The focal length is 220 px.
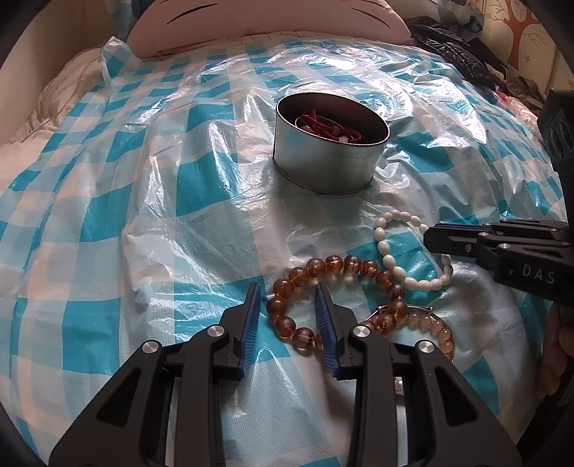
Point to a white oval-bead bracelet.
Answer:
[386,247]

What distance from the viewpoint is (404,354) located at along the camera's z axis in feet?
0.215

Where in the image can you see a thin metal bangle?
(452, 341)

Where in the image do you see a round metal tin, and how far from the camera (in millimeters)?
(323, 165), 149 millimeters

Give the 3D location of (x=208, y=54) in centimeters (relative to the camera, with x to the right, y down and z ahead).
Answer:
(-22.9, -53.6, 46.9)

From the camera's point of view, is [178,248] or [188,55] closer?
[178,248]

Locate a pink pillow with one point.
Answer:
(269, 18)

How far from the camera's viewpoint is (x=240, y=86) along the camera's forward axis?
0.269 meters

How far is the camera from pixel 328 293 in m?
0.103

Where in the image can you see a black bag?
(448, 47)

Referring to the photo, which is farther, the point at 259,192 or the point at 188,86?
the point at 188,86

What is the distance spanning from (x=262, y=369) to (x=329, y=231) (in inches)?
3.75

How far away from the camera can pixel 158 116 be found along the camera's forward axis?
226 millimetres

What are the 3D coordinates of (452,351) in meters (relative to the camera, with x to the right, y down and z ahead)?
(0.096, 0.067, 0.086)

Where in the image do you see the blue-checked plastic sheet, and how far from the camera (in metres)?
[179, 187], 0.157 metres

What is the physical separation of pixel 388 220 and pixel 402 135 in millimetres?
127

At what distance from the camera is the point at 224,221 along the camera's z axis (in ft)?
0.460

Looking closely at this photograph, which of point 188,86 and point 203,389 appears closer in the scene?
point 203,389

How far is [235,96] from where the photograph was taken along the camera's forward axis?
0.805 feet

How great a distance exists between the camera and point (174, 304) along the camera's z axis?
4.01 inches

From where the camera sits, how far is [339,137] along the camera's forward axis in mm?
180

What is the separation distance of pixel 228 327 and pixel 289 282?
0.156 feet
